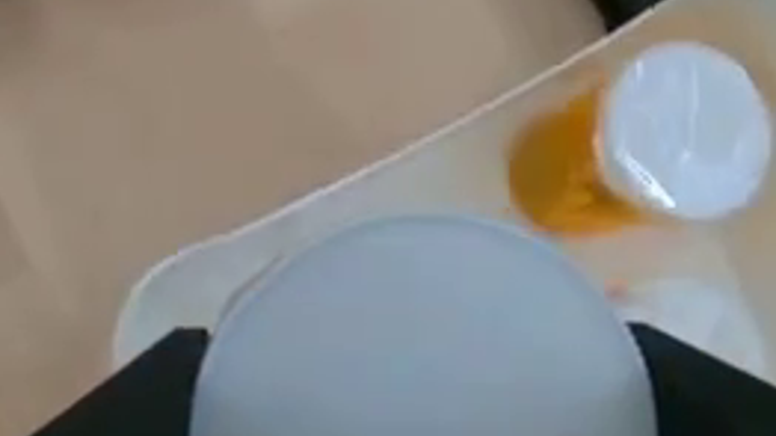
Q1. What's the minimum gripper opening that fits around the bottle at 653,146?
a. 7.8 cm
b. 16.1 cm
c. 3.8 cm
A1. c.

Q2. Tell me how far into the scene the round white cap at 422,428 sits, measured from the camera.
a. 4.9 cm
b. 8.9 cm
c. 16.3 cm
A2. b.

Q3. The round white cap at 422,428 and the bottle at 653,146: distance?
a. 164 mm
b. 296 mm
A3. a.

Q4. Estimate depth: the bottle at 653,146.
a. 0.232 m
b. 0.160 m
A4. a.

